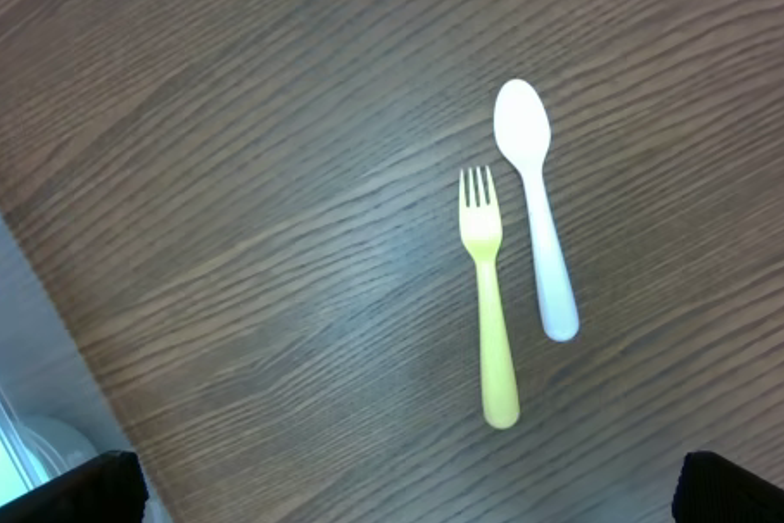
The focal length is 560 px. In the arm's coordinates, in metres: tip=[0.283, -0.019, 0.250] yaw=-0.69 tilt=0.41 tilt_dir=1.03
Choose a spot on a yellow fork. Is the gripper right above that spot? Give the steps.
Yellow fork: pixel (480, 218)
Where the gripper would land: (429, 325)
Offset right in the picture ~ 0.031 m
Offset up in the picture ~ 0.067 m
Picture right, in the arm's axes = (cos(yaw), sin(yaw)) = (cos(-0.69), sin(-0.69)) = (0.771, -0.637)
Picture up, in the arm's axes = (-sin(yaw), cos(yaw)) = (0.637, 0.771)
Move = offset right * picture right + offset up * picture up = 0.031 * (0.771, -0.637) + 0.067 * (0.637, 0.771) = (0.067, 0.032) m
Goal = tip + move = (0.283, -0.019) + (0.067, 0.032) = (0.350, 0.013) m
Length of the move = sqrt(0.067**2 + 0.032**2) = 0.074 m
Lined up (within 0.02 m)? 0.074 >= 0.02, so no
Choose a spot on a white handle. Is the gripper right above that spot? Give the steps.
White handle: pixel (553, 282)
Where the gripper would land: (429, 325)
Offset right in the picture ~ 0.075 m
Offset up in the picture ~ 0.028 m
Picture right, in the arm's axes = (cos(yaw), sin(yaw)) = (cos(-0.69), sin(-0.69)) = (0.771, -0.637)
Picture up, in the arm's axes = (-sin(yaw), cos(yaw)) = (0.637, 0.771)
Move = offset right * picture right + offset up * picture up = 0.075 * (0.771, -0.637) + 0.028 * (0.637, 0.771) = (0.076, -0.026) m
Goal = tip + move = (0.283, -0.019) + (0.076, -0.026) = (0.359, -0.045) m
Length of the move = sqrt(0.076**2 + (-0.026)**2) = 0.080 m
Lined up (within 0.02 m)? 0.080 >= 0.02, so no
